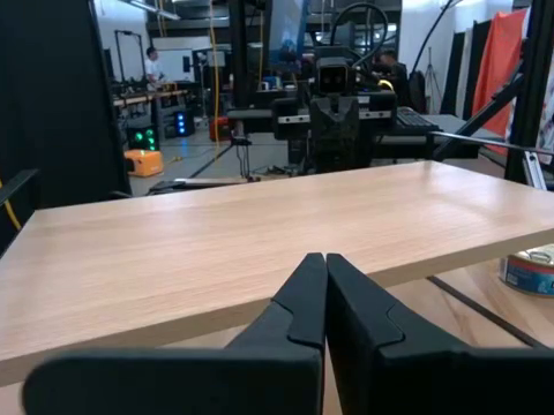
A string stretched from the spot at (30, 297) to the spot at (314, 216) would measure 178 mm.
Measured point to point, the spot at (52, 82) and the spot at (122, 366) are 1837 mm apart.
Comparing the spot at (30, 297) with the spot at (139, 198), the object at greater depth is the spot at (139, 198).
